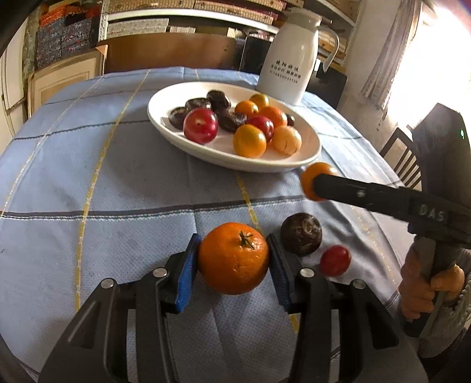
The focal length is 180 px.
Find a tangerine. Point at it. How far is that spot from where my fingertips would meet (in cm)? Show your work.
Where the fingertips would meet: at (232, 241), depth ≈ 13.1 cm
Tangerine: at (233, 258), depth ≈ 9.2 cm
Forward = object depth - fingertip depth = 9.2 - 13.1 = -3.9 cm
Right of the fingertips ≈ 0.1 cm
Down from the fingertips ≈ -0.1 cm
Straight-line distance = sqrt(forward^2 + right^2 + down^2) = sqrt((-3.9)^2 + 0.1^2 + (-0.1)^2) = 3.9 cm
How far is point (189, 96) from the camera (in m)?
0.28
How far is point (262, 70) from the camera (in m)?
0.42
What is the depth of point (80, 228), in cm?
11.5
